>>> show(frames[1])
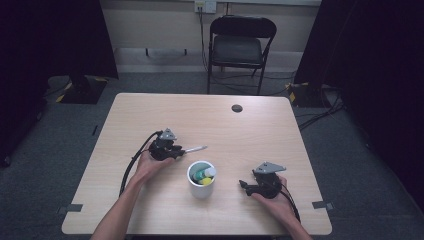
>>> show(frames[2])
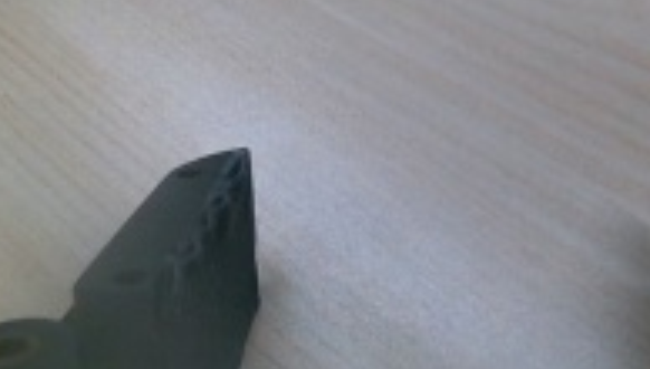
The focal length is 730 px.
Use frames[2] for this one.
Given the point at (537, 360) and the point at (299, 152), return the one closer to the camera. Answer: the point at (537, 360)
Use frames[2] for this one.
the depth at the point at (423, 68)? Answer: 126 millimetres
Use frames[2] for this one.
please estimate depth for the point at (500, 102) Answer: 122 millimetres
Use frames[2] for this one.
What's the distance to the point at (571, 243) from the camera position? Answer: 108 millimetres
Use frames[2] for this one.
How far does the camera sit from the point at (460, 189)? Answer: 115 millimetres
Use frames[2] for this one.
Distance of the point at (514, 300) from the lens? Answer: 105 millimetres
